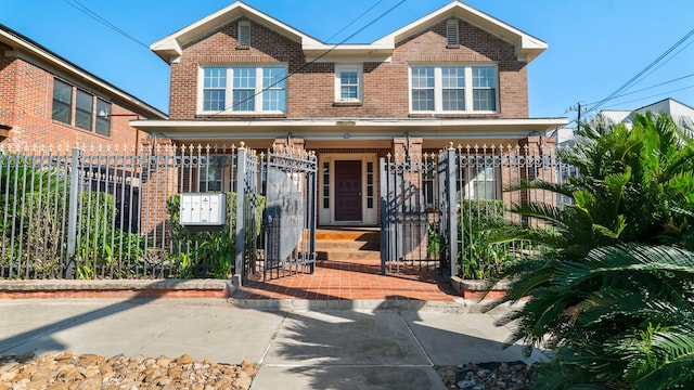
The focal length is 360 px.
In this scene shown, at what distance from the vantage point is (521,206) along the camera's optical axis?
3016 millimetres

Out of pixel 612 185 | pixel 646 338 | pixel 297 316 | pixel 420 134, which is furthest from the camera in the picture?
pixel 420 134

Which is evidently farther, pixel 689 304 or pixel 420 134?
pixel 420 134

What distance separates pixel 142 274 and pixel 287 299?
8.73ft

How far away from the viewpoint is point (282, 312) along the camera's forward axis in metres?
5.00

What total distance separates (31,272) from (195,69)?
8.21 meters

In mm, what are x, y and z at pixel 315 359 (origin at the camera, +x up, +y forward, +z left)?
(-1552, 3414, 302)

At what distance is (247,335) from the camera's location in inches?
160

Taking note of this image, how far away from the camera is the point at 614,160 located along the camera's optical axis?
8.26ft

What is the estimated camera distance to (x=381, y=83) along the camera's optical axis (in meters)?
11.9

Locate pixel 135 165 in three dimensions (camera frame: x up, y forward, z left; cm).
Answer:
(50, 611, 358)

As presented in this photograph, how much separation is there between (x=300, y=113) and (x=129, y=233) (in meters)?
7.08

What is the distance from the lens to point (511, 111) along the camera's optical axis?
11664 millimetres

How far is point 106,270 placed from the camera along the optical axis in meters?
5.95

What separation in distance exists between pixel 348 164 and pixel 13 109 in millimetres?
11180

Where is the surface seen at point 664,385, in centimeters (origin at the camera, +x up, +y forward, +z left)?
(-73, 139, -122)

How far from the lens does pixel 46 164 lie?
617cm

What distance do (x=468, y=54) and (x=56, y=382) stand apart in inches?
503

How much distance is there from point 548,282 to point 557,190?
78 centimetres

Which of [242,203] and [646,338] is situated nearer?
[646,338]

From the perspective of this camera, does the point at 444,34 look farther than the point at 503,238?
Yes

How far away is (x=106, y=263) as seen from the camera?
5867 millimetres

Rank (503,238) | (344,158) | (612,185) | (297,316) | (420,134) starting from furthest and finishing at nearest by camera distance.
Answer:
(344,158) > (420,134) > (297,316) > (503,238) > (612,185)
